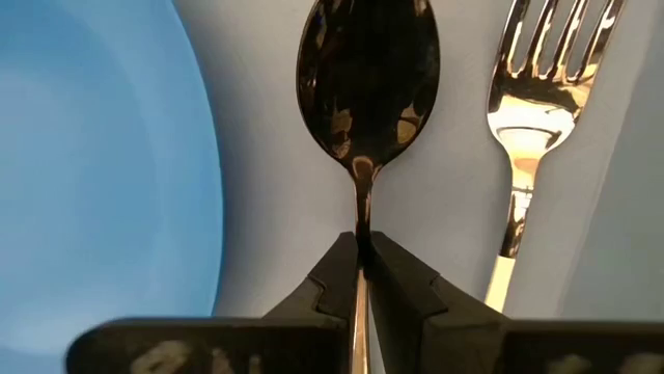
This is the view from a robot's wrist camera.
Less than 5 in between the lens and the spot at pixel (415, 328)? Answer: Yes.
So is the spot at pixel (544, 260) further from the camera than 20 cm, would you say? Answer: No.
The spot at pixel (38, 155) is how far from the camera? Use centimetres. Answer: The camera is 15.0 cm from the spot at pixel (38, 155).
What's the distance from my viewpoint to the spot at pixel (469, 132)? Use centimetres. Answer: It's about 10.6 cm away.
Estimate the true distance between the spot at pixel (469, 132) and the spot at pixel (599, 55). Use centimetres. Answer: About 3.9 cm apart.
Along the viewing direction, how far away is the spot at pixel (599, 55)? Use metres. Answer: The camera is 0.093 m from the spot at pixel (599, 55).
